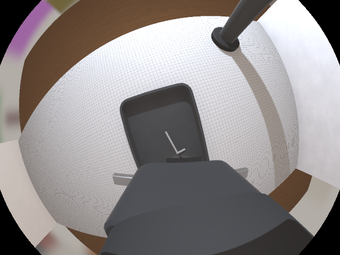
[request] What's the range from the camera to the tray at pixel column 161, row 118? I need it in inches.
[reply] Roughly 10 inches.
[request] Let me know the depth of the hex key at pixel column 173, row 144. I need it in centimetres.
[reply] It's about 26 centimetres away.
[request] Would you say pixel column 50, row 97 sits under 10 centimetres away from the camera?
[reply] No
